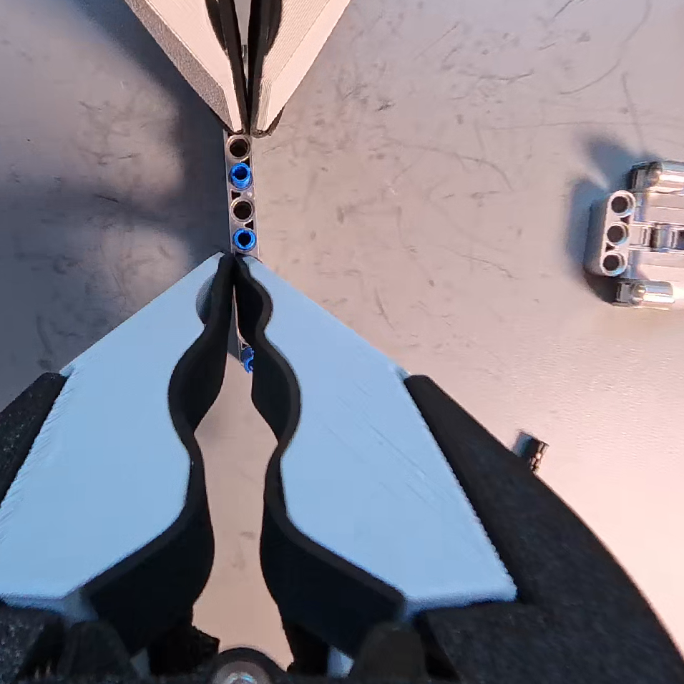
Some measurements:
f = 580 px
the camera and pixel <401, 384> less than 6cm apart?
Nope
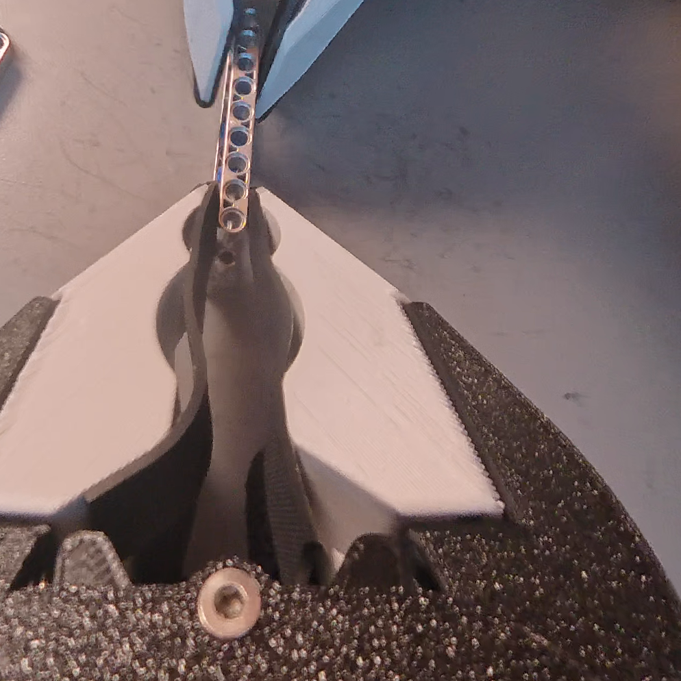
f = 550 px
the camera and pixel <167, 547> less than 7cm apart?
Nope
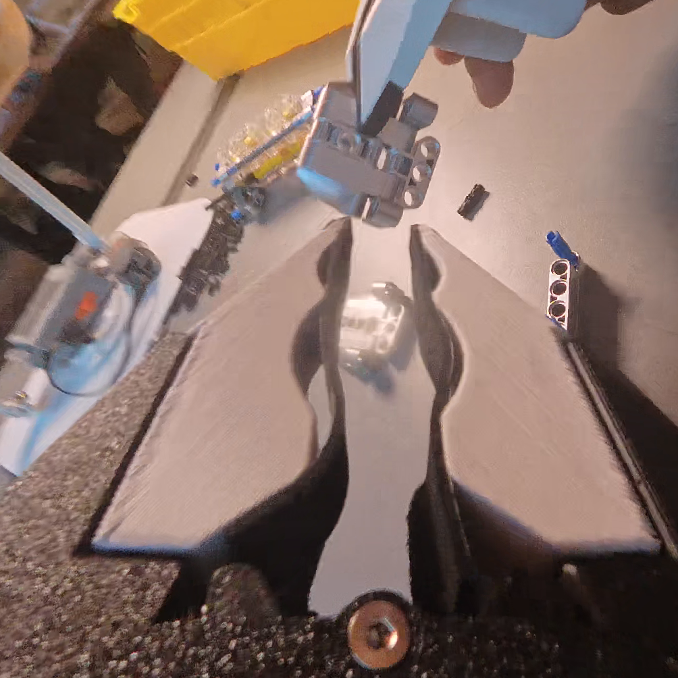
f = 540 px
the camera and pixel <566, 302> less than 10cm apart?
Nope
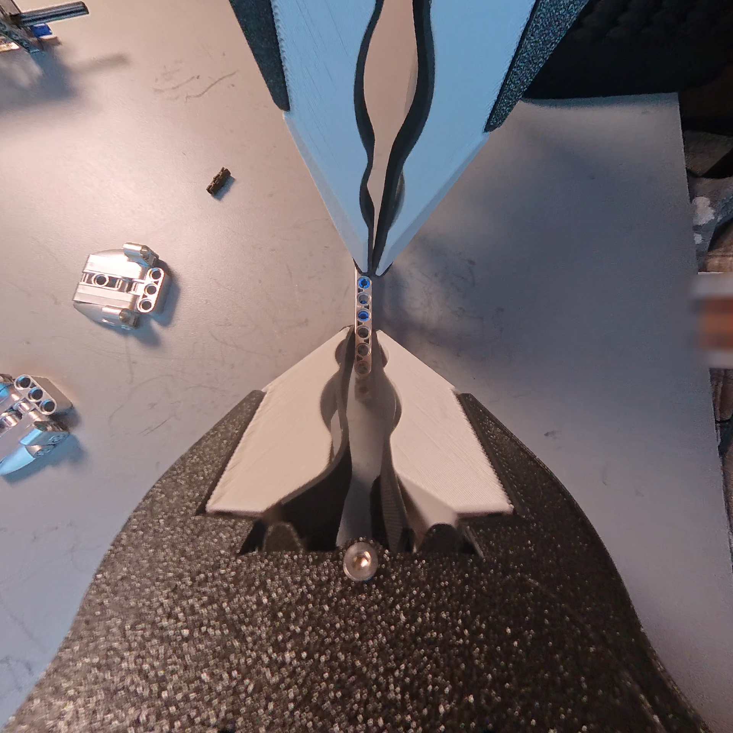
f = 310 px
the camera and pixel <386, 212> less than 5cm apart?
Nope
